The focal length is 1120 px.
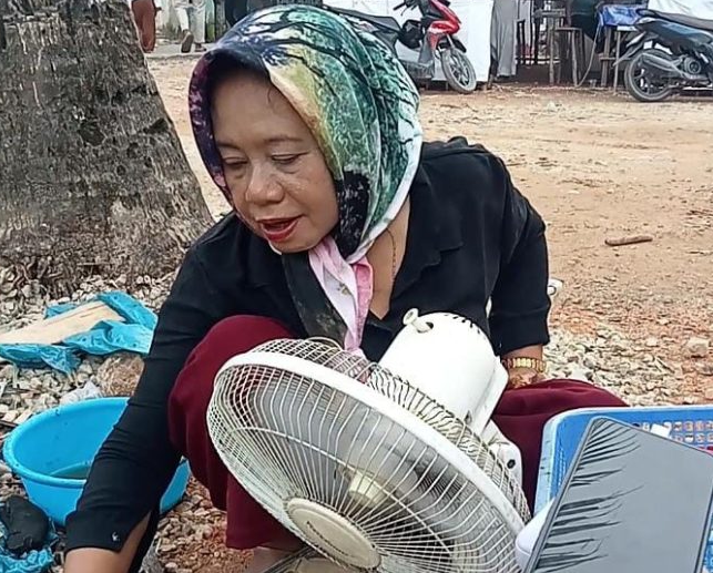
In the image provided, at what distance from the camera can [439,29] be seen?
1118 centimetres

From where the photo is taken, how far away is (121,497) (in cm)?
179

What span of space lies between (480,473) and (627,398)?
7.11ft

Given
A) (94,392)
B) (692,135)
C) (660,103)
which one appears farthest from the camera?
(660,103)

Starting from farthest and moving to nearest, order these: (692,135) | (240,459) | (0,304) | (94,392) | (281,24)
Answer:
(692,135)
(0,304)
(94,392)
(281,24)
(240,459)

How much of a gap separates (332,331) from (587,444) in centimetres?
89

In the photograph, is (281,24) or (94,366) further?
(94,366)

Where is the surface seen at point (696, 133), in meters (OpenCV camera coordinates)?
(2.60, -1.17, 8.55)

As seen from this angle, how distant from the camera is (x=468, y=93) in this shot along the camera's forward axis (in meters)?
11.4

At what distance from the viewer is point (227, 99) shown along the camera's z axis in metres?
1.72

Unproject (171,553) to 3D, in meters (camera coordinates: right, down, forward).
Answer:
(-0.42, 0.60, 2.53)

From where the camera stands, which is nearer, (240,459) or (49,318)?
(240,459)

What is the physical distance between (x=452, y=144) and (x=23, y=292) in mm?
1962

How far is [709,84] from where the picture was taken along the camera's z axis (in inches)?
423

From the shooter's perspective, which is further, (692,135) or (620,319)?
(692,135)

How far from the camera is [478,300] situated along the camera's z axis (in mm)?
2082

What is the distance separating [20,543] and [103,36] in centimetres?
190

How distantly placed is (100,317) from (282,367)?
7.22 feet

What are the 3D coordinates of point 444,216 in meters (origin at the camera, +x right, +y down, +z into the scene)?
(0.16, -0.13, 2.05)

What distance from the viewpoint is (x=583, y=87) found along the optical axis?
1224 cm

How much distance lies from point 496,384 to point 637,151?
255 inches

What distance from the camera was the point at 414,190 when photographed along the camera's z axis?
6.78 ft

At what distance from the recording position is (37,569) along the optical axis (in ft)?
7.67
